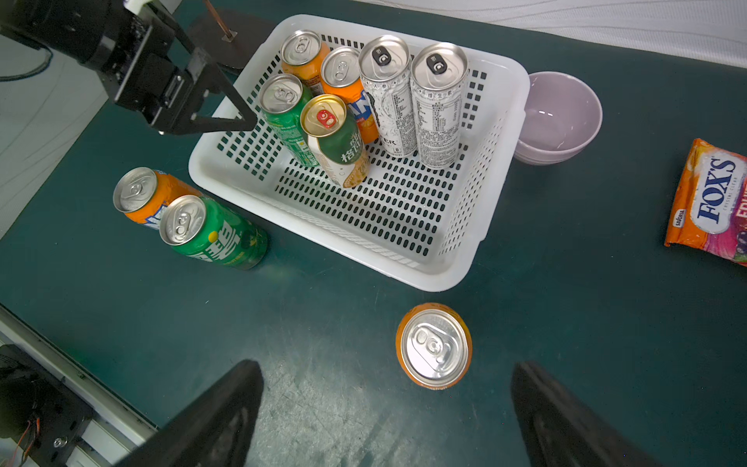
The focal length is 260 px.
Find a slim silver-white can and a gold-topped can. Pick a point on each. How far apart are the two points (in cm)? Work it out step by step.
Slim silver-white can: pixel (439, 64), depth ~ 25.5 cm
Gold-topped can: pixel (328, 119), depth ~ 29.5 cm
Difference in the image plane ~ 12.1 cm
Depth difference = 29.5 - 25.5 = 4.0 cm
Total distance = sqrt(difference in the image plane**2 + depth difference**2) = sqrt(12.1**2 + 4.0**2) = 12.7 cm
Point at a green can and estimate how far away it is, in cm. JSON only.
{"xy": [203, 229], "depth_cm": 28.3}
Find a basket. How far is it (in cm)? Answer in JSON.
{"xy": [408, 222], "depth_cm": 37.0}
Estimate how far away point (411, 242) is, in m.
0.360
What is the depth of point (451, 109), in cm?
26.8
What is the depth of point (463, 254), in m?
0.244
